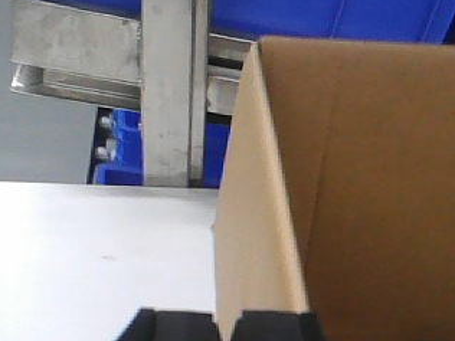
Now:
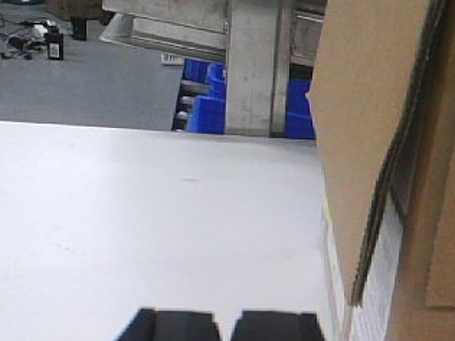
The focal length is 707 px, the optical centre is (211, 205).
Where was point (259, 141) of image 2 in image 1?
[178, 195]
